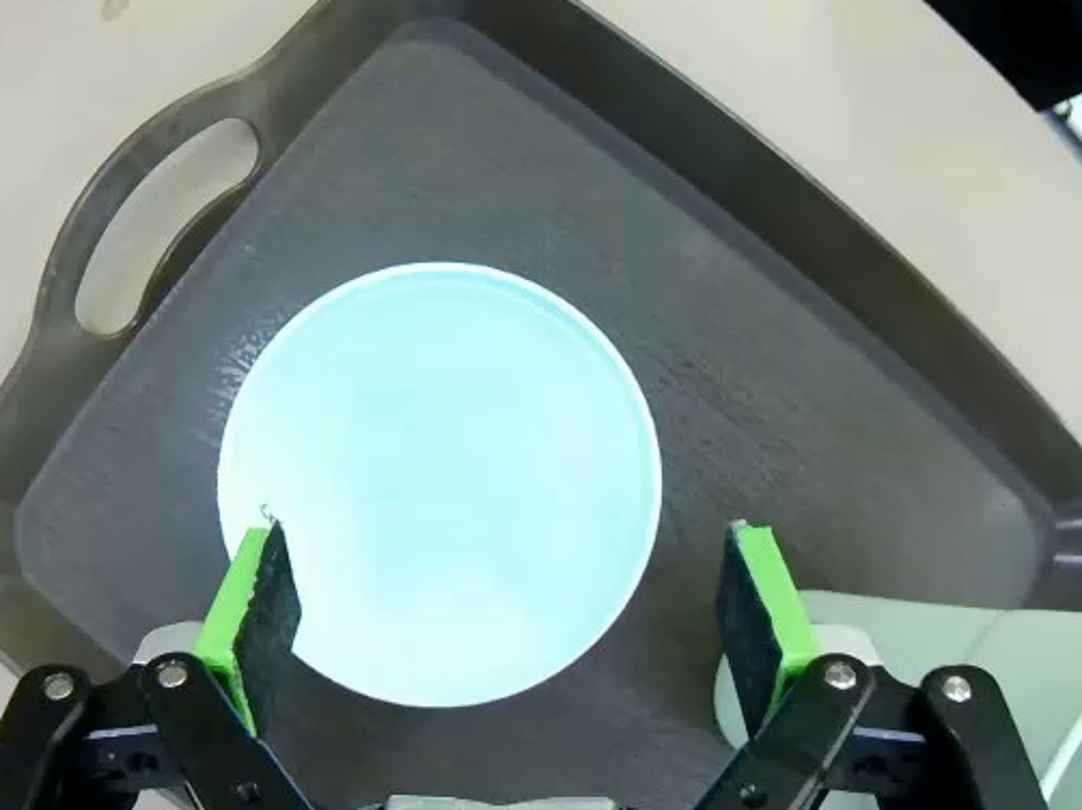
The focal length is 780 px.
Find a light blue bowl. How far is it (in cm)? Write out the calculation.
Pixel: (440, 483)
Edges: (321, 296), (566, 667)
Apparent size = √((566 − 321)² + (667 − 296)²) = 445 px
Real size ≈ 11.3 cm
Depth = focal length × real size / apparent size = 780 × 11.3 / 445 = 19.8 cm
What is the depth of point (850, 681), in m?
0.09
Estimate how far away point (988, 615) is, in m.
0.15
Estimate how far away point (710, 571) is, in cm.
25.2
